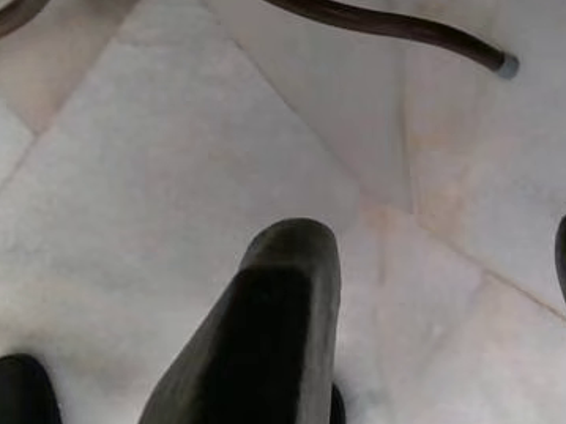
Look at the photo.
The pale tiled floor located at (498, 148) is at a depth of 26 inches.
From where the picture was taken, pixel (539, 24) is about 26 inches away.
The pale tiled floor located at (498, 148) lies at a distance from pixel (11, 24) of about 19 inches.
